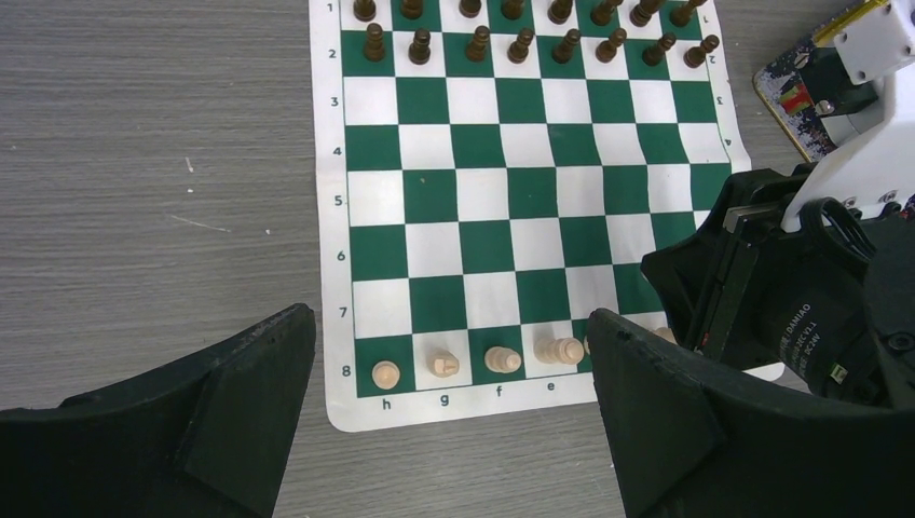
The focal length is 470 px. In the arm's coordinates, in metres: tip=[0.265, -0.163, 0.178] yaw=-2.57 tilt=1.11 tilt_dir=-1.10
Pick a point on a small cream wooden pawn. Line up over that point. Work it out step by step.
Small cream wooden pawn: pixel (503, 360)
Spot straight below the gripper: (405, 344)
Offset right in the picture ≈ 0.057 m
Offset up in the picture ≈ -0.012 m
Picture right, in the arm's axes = (cos(yaw), sin(yaw)) = (cos(-2.57), sin(-2.57)) = (-0.841, -0.541)
Picture up, in the arm's axes = (-sin(yaw), cos(yaw)) = (0.541, -0.841)
Move = offset right × picture right + offset up × picture up = 0.057 × (-0.841, -0.541) + (-0.012) × (0.541, -0.841) = (-0.054, -0.021) m
New position = tip + move = (0.265, -0.163) + (-0.054, -0.021) = (0.211, -0.184) m
Length of the move = √((-0.054)² + (-0.021)²) = 0.058 m
Already lined up (within 0.02 m)? 0.058 ≥ 0.02, so no
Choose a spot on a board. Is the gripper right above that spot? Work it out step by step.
Board: pixel (513, 175)
Spot straight below the gripper: (405, 344)
Offset right in the picture ≈ 0.073 m
Offset up in the picture ≈ 0.119 m
Picture right, in the arm's axes = (cos(yaw), sin(yaw)) = (cos(-2.57), sin(-2.57)) = (-0.841, -0.541)
Picture up, in the arm's axes = (-sin(yaw), cos(yaw)) = (0.541, -0.841)
Move = offset right × picture right + offset up × picture up = 0.073 × (-0.841, -0.541) + 0.119 × (0.541, -0.841) = (0.003, -0.140) m
New position = tip + move = (0.265, -0.163) + (0.003, -0.140) = (0.268, -0.303) m
Length of the move = √(0.003² + (-0.140)²) = 0.140 m
Lined up (within 0.02 m)? 0.140 ≥ 0.02, so no
